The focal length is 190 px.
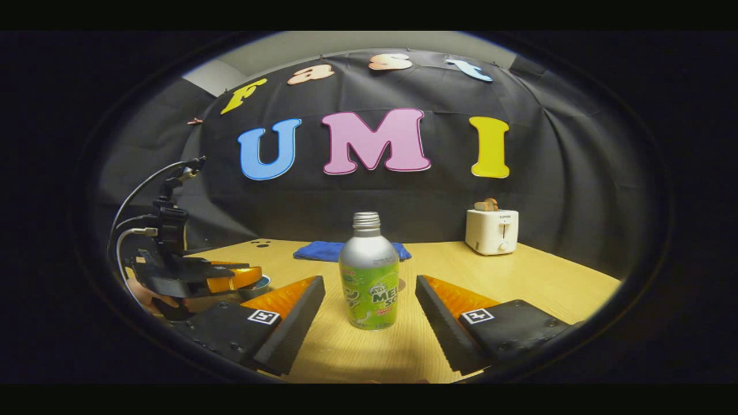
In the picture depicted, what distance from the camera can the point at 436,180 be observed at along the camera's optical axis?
0.58 meters

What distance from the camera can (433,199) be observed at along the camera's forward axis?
60.4cm

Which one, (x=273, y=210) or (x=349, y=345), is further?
(x=273, y=210)

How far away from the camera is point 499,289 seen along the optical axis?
10.33 inches

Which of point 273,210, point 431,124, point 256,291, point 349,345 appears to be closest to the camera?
point 349,345

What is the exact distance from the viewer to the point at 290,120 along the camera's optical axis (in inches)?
22.09

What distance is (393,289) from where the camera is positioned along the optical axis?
0.603ft

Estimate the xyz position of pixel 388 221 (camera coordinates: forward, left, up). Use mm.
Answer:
(644, -66, -35)

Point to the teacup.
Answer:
(260, 286)

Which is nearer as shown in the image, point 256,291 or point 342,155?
point 256,291

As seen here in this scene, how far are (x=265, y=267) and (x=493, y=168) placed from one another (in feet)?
2.73

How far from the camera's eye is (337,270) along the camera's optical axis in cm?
43.9

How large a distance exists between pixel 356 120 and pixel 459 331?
0.65 m

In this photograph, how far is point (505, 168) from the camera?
524 millimetres

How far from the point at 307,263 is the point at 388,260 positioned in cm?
39.2

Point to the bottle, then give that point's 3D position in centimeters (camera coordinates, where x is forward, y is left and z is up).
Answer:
[369,282], at (16.8, 0.1, -7.9)

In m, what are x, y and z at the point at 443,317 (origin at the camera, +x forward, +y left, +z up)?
(0.080, -0.041, -0.066)

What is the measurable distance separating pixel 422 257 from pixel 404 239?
151 mm

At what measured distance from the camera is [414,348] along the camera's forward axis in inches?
6.07
